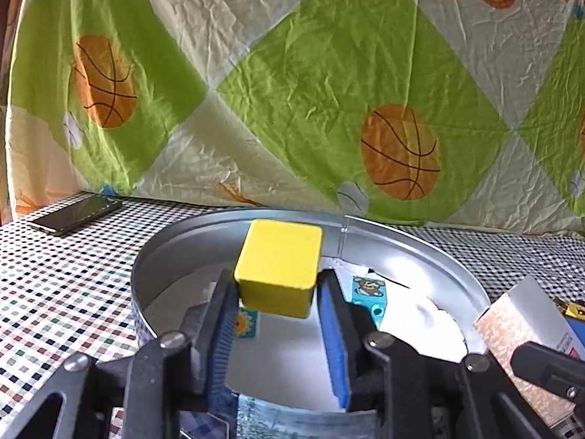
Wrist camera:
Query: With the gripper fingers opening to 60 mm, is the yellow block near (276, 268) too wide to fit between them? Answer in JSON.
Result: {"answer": false}
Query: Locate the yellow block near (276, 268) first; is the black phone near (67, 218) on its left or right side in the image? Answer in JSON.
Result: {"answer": "left"}
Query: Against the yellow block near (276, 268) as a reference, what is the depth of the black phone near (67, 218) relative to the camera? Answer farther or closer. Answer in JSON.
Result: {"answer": "farther"}
